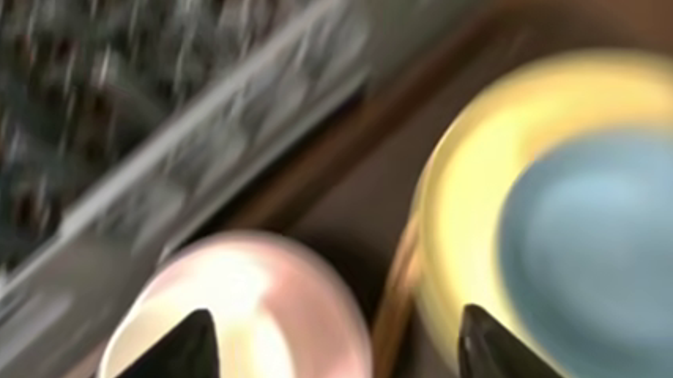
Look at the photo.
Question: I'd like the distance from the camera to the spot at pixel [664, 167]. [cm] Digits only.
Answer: 26.3

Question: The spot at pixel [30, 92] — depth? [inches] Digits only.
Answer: 13.0

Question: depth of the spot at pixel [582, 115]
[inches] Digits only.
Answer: 10.7

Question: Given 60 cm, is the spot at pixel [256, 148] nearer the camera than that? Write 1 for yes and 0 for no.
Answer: 1

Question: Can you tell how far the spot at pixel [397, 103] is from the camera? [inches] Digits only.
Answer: 11.8

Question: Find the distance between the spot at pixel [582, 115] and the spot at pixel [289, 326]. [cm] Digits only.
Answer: 18.8

